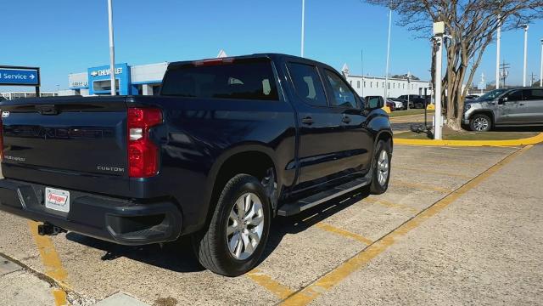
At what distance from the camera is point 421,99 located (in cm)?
5262

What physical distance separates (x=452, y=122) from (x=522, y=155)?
5.16 meters

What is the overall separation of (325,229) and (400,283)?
58.1 inches

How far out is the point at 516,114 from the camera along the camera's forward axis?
1608 cm

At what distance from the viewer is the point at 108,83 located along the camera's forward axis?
50.5 metres

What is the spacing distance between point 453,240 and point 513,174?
15.2 ft

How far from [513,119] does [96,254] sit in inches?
636

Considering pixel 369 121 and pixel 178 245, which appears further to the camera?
pixel 369 121

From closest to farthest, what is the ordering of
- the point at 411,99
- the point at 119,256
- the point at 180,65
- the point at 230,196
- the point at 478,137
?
the point at 230,196
the point at 119,256
the point at 180,65
the point at 478,137
the point at 411,99

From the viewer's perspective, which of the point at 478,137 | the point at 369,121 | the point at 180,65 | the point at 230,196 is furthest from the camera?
the point at 478,137

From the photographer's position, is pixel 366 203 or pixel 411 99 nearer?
pixel 366 203

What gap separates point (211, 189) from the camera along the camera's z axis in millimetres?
3232

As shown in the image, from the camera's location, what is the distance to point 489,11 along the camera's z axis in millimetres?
14266

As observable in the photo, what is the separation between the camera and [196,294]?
326cm

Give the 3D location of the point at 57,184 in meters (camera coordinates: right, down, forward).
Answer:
(-1.62, 0.24, 3.31)

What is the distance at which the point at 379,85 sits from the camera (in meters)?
76.6

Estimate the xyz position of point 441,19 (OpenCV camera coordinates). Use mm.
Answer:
(5724, -4467, 14781)

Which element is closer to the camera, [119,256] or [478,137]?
[119,256]

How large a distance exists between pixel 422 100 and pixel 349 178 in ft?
163

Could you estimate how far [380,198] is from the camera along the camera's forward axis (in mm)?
6344

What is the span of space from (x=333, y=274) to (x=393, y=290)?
50cm

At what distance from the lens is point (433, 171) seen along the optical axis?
8633 millimetres

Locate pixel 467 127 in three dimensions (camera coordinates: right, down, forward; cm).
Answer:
(776, -99, 1736)
